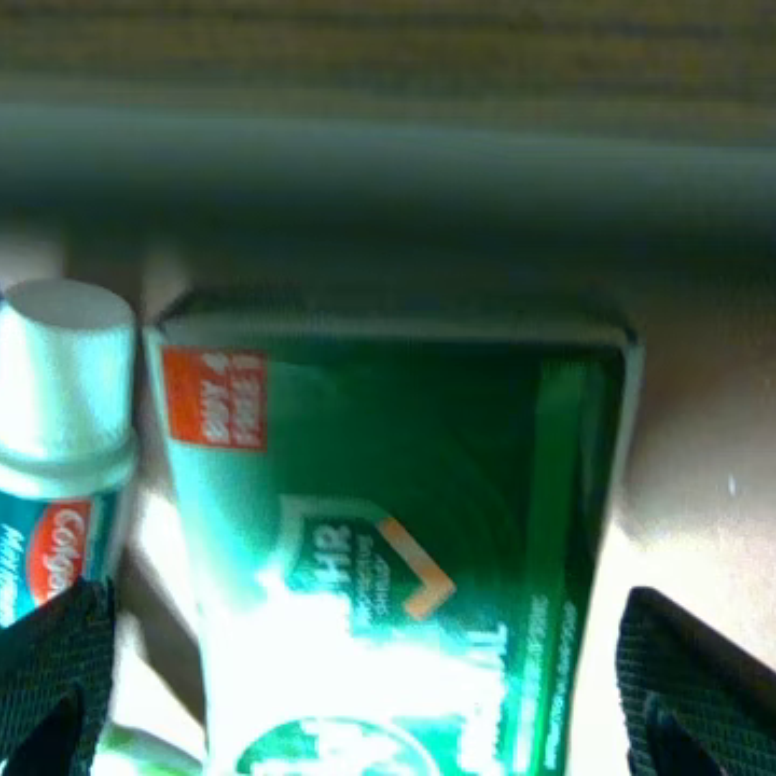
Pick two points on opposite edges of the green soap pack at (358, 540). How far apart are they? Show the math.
Real size ≈ 4.8 cm
Opposite edges: (186, 533), (593, 551)
Apparent size = √((593 − 186)² + (551 − 533)²) = 407 px
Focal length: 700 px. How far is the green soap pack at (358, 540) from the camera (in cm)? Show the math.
Depth = focal length × real size / apparent size = 700 × 4.8 / 407 = 8.3 cm
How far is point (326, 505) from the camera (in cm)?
8.0
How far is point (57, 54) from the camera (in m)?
0.09
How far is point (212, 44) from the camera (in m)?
0.09
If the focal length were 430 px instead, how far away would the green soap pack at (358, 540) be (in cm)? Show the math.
Depth = focal length × real size / apparent size = 430 × 4.8 / 407 = 5.1 cm
